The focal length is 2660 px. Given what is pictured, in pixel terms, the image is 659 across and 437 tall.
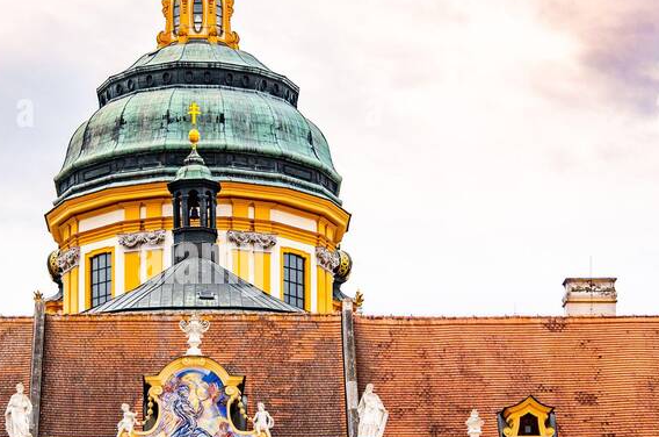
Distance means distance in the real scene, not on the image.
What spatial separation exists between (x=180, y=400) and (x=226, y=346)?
3904 mm

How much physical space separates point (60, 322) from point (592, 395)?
12305mm

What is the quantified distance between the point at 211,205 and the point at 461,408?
688 inches

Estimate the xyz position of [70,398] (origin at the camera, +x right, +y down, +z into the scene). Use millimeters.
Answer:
(-5789, 4001, 59149)

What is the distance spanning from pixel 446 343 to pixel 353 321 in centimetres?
223

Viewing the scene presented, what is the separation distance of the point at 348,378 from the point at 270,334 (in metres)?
2.65

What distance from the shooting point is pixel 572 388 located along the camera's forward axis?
197 ft

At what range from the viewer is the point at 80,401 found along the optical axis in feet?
194

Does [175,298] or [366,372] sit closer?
[366,372]

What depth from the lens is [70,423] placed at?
192 ft

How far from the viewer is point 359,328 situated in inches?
2433

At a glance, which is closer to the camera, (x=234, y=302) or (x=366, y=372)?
(x=366, y=372)

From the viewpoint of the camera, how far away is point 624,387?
5998cm

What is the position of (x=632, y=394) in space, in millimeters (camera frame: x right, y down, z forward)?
(6784, 3937, 59792)

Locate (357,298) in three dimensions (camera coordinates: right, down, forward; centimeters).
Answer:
(75, 209, 7003)

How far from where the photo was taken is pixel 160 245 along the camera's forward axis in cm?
7981

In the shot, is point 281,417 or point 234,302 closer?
point 281,417

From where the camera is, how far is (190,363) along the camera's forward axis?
188 feet

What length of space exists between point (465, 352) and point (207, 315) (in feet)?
19.9

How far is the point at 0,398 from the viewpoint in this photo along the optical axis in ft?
194

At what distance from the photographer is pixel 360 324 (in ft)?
203
